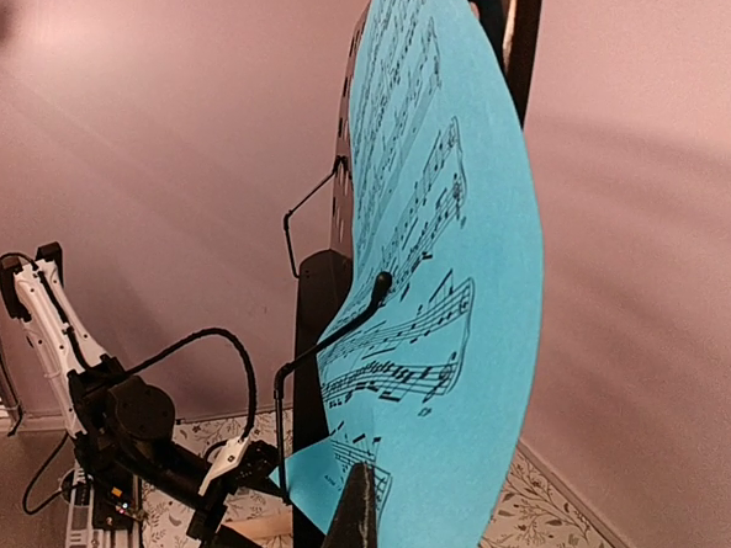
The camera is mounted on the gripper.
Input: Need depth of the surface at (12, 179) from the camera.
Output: 53 cm
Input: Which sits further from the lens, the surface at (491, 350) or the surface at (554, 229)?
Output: The surface at (554, 229)
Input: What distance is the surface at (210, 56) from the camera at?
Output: 60 cm
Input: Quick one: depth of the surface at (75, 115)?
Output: 55 cm
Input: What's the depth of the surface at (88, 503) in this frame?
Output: 53 cm
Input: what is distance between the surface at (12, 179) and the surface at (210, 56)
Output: 41 cm
